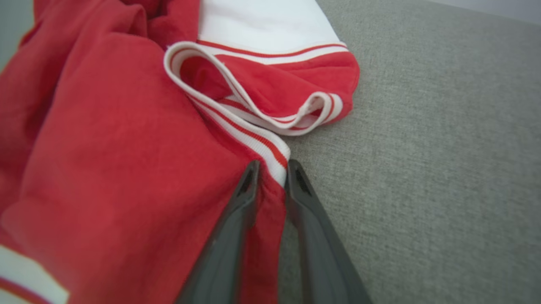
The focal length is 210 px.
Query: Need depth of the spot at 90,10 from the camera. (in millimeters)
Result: 83 mm
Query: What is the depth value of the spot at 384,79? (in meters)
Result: 0.126 m
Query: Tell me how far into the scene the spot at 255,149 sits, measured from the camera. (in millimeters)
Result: 98 mm
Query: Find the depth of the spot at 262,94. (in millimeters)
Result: 111 mm
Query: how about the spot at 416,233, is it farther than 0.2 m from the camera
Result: no
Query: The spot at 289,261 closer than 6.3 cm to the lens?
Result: no
